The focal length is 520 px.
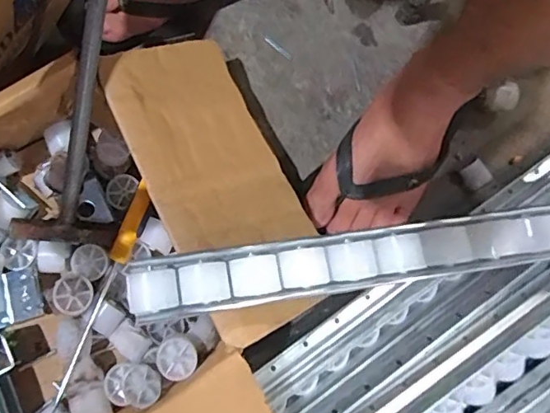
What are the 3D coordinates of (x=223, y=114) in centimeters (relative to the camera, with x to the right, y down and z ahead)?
(-5.1, -8.8, 48.4)

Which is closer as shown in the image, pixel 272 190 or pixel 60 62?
pixel 60 62

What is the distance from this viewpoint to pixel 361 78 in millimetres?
593

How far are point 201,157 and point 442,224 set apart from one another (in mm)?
196

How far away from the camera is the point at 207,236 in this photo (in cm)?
42.3

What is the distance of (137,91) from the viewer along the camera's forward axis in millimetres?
428

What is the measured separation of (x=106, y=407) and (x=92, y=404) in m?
0.01

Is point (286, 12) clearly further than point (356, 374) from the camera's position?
Yes

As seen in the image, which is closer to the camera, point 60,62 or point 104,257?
point 60,62

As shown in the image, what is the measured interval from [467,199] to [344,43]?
215mm

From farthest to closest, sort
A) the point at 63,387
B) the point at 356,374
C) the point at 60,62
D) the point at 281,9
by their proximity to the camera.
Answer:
the point at 281,9 → the point at 356,374 → the point at 63,387 → the point at 60,62

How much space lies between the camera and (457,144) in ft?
1.98

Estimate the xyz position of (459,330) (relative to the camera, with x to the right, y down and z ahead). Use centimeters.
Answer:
(15.9, 10.8, 51.8)

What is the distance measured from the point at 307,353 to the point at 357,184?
164mm

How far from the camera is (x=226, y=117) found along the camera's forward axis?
48.5 centimetres

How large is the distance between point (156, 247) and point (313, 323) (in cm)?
15.9

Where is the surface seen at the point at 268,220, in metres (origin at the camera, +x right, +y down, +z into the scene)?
(-0.009, 0.011, 0.468)

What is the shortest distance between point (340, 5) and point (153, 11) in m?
0.22

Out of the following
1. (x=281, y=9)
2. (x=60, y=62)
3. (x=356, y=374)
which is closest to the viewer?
(x=60, y=62)

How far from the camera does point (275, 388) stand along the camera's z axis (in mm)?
482

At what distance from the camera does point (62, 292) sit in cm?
44.3

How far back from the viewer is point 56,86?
413mm

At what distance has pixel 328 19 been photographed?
0.60m
